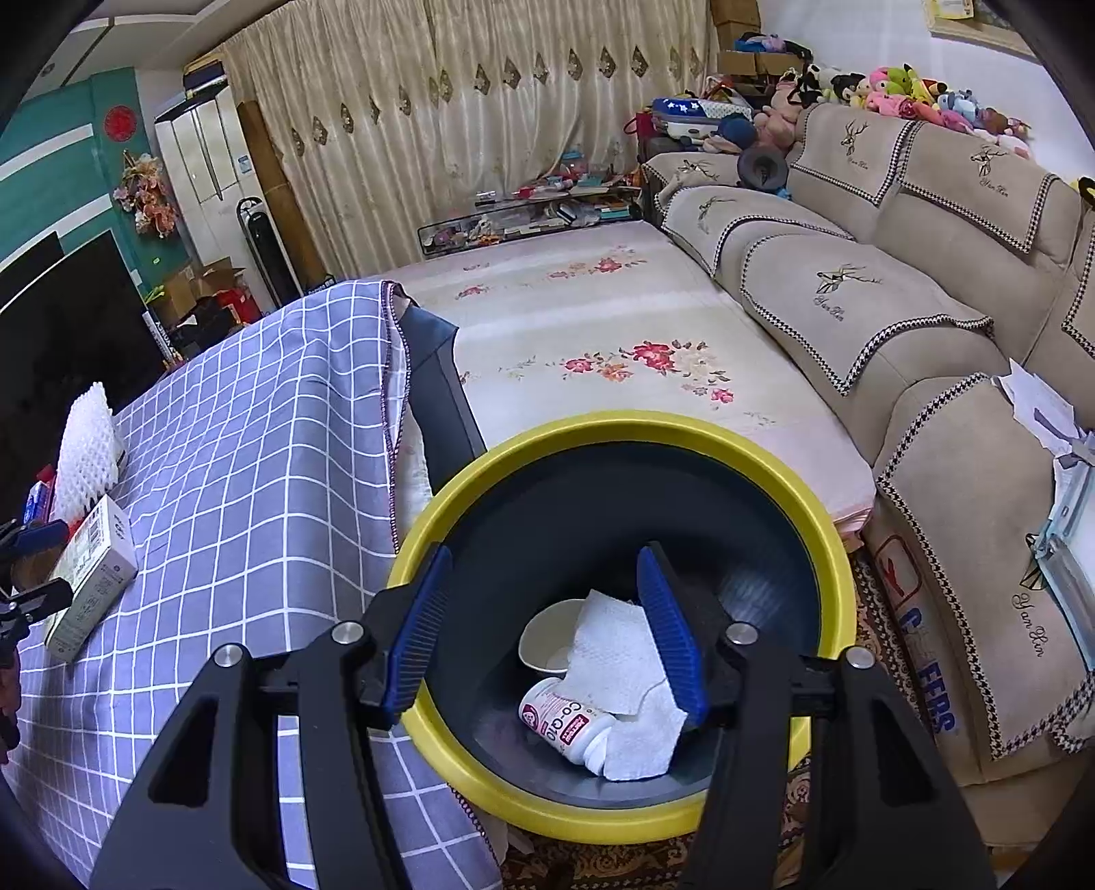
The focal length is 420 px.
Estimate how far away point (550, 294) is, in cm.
147.4
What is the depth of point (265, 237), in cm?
168.5
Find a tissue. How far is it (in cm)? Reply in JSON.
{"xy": [616, 658], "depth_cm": 28.2}
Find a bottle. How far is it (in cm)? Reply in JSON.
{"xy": [565, 719], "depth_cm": 24.4}
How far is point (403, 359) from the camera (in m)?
0.330
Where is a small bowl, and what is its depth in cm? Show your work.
Position in the image: (543, 643)
Opposite edges: (525, 626), (572, 639)
Span in the image = sqrt((572 - 525)**2 + (639 - 626)**2) = 49 px
True span ~ 3.9 cm
Depth = focal length * true span / span in the image = 420 * 3.9 / 49 = 33.4 cm
